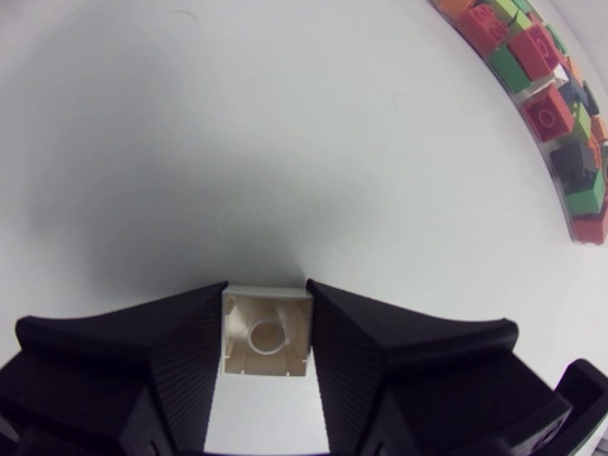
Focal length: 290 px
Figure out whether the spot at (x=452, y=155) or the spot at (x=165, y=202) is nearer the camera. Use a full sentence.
Looking at the spot at (x=165, y=202) and the spot at (x=452, y=155), the camera sits closer to the spot at (x=165, y=202).
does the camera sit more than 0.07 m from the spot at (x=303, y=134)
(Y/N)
Y
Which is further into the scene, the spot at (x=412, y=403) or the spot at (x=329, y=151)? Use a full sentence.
As for the spot at (x=412, y=403) and the spot at (x=329, y=151), the farther away is the spot at (x=329, y=151).
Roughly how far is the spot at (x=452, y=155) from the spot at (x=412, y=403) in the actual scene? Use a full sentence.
The real-world distance between the spot at (x=452, y=155) and the spot at (x=412, y=403) is approximately 0.135 m.
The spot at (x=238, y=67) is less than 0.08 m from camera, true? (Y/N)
N
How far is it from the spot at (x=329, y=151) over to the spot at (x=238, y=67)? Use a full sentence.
Measured point to point, the spot at (x=329, y=151) and the spot at (x=238, y=67) are 0.061 m apart.
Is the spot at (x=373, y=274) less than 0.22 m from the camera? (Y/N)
Y
